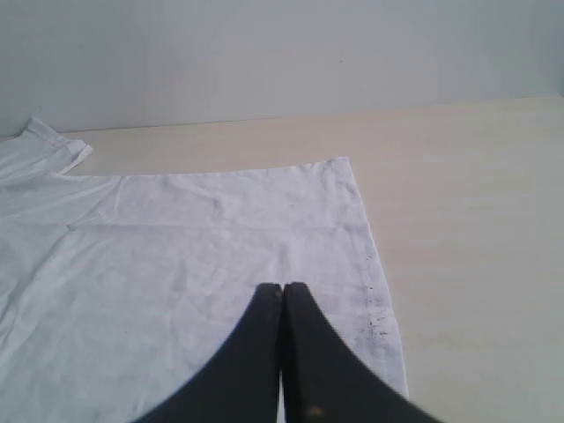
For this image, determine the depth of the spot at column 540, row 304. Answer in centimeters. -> 32.9
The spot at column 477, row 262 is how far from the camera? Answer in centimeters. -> 37.1
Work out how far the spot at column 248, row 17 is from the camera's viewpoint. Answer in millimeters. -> 549
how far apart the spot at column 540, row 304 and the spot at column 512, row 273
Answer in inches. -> 1.3
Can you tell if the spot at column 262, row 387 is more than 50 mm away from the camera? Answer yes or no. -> Yes.
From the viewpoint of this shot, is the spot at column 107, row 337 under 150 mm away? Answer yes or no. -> No.
